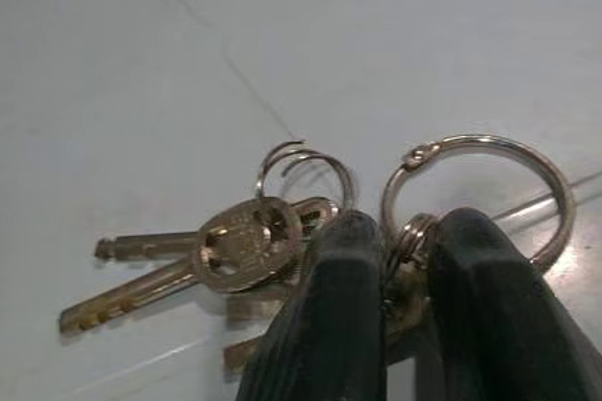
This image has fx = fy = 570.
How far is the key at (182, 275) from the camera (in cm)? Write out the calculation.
Real size ≈ 5.2 cm
Endpoints: (71, 332), (298, 218)
Size in the image = sqrt((298 - 71)^2 + (332 - 218)^2) = 254 px
Depth = focal length * real size / size in the image = 570 * 5.2 / 254 = 11.7 cm
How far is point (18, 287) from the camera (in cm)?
12.7
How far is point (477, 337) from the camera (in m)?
0.069
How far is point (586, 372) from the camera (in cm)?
6.4
